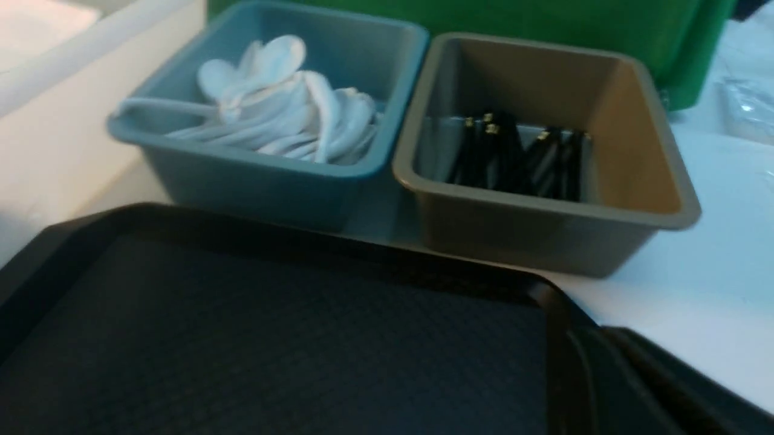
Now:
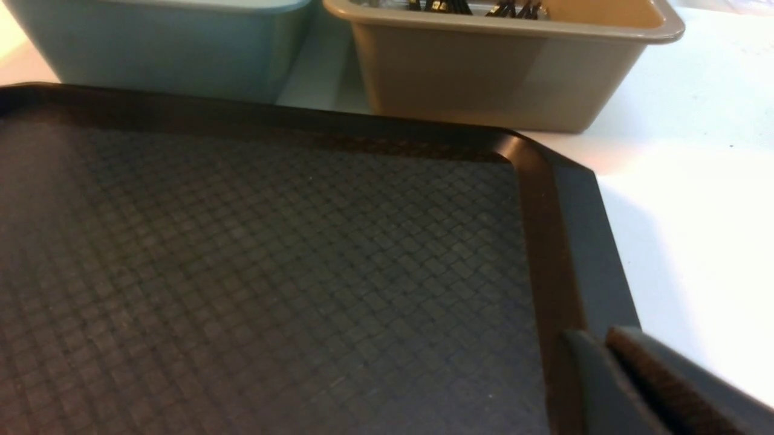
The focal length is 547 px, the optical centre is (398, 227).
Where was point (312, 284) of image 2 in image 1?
[363, 421]
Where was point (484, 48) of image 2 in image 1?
[523, 215]
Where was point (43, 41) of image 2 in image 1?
[159, 176]
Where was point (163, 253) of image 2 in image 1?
[247, 381]
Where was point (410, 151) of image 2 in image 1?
[454, 288]
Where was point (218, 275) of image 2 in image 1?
[289, 406]
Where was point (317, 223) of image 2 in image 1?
[370, 359]
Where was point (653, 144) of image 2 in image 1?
[673, 293]
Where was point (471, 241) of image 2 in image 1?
[500, 388]
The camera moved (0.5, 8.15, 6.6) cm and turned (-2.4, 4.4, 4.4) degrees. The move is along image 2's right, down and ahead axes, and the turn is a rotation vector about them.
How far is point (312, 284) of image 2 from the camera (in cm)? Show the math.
Match in image 1: (363, 421)
Lens distortion: small
With the camera's turn undone = (363, 421) rotated by (2.4, -4.4, -4.4) degrees = (335, 400)
Parallax in y = 400 - 284 = 116 px
Pixels from centre = 400 - 227 = 173 px
Depth = (focal length * move down - pixels from centre * move ahead) / parallax = (547 * 8.15 - 173 * 6.6) / 116 = (4458.05 - 1141.8) / 116 = 3316.25 / 116 = 28.6 cm
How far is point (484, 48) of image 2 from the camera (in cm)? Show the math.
Match in image 1: (523, 215)
Lens distortion: small
With the camera's turn undone = (523, 215) rotated by (2.4, -4.4, -4.4) degrees = (478, 185)
Parallax in y = 185 - 48 = 137 px
Pixels from centre = 185 - 227 = -42 px
Depth = (focal length * move down - pixels from centre * move ahead) / parallax = (547 * 8.15 - (-42) * 6.6) / 137 = (4458.05 - (-277.2)) / 137 = 4735.25 / 137 = 34.6 cm
